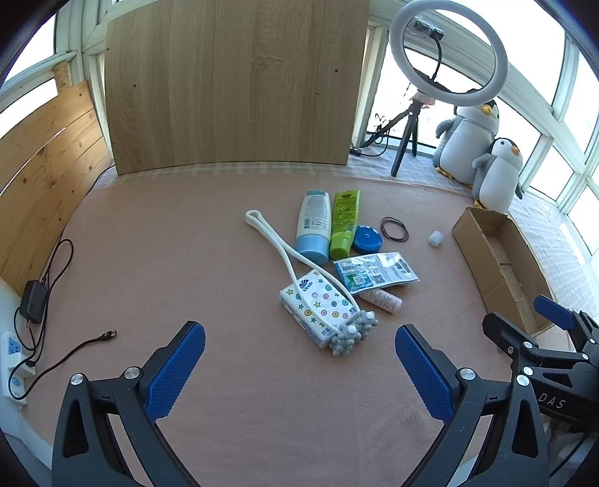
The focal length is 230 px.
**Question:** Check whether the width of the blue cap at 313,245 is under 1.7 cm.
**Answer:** no

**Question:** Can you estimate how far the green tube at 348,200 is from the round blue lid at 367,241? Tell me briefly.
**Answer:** Somewhere around 9.2 cm.

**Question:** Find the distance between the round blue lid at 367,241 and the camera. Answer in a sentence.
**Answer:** The camera is 33.7 cm from the round blue lid at 367,241.

